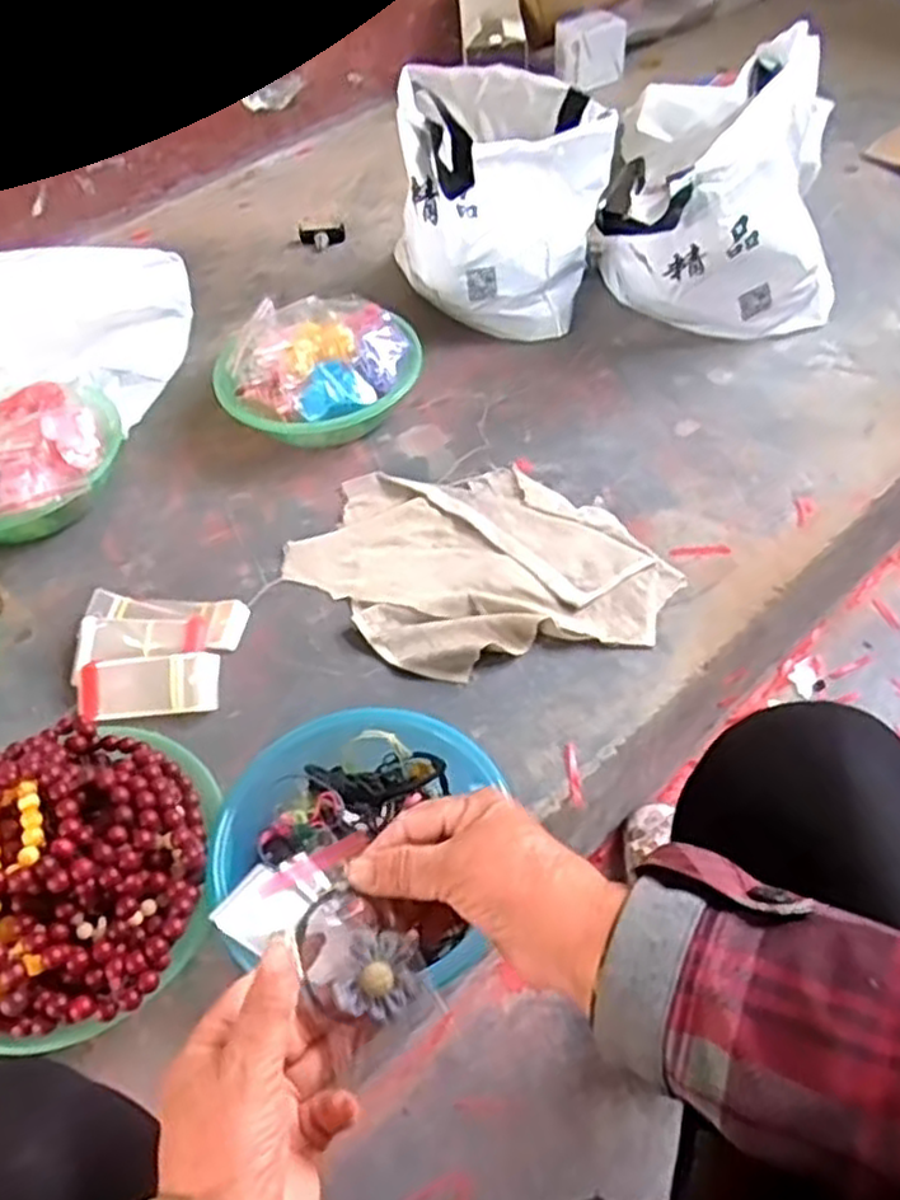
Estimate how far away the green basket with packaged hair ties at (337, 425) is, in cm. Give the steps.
Edge pixels: (214, 395), (423, 366)
Actual size ~ 25.1 cm
Apparent size = sqrt((423 - 214)**2 + (395 - 366)**2) = 211 px
Focal length ~ 870 px
Depth = focal length * actual size / apparent size = 870 * 25.1 / 211 = 103.5 cm
